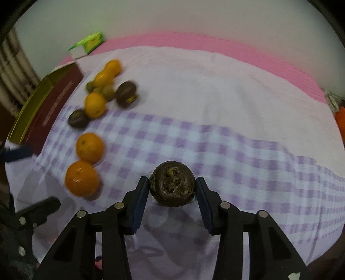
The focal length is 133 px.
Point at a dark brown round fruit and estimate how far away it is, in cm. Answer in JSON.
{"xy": [172, 184], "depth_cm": 10.0}
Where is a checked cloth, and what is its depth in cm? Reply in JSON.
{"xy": [215, 150], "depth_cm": 14.3}
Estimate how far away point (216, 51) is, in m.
0.268
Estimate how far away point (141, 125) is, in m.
0.169
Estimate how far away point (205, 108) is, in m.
0.176
